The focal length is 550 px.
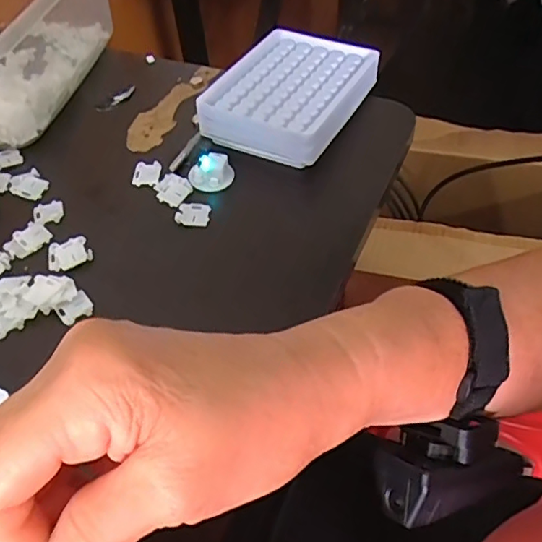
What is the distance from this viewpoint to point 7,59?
0.54 metres

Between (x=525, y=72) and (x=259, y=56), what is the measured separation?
48.3 centimetres

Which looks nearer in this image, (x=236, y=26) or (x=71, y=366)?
(x=71, y=366)

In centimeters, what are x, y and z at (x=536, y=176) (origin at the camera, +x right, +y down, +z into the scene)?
(30.8, -10.9, 63.9)

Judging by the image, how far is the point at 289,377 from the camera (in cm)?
18.2

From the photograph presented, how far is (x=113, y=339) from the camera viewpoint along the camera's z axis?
0.17 m

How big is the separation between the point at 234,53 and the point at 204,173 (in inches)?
33.40

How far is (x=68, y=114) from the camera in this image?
49.1 cm

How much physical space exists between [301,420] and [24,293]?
0.750 ft

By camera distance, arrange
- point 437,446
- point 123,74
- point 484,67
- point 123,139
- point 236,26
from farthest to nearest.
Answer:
point 236,26
point 484,67
point 123,74
point 123,139
point 437,446

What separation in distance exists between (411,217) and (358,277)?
0.14 m

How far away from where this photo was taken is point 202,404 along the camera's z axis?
16.1 centimetres

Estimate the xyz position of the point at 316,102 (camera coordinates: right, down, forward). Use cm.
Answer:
(3.4, -12.7, 41.6)

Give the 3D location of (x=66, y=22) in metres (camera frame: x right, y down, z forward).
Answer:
(-0.213, -0.258, 0.572)

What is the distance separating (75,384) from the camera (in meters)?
0.15

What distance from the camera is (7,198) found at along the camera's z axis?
0.42 metres

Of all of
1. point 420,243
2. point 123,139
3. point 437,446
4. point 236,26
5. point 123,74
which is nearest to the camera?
point 437,446

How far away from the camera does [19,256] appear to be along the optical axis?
14.57 inches

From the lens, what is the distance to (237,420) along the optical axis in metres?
0.16

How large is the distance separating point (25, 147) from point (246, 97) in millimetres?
188

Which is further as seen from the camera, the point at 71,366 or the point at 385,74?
the point at 385,74

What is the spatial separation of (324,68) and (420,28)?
42.4cm

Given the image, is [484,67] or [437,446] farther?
[484,67]
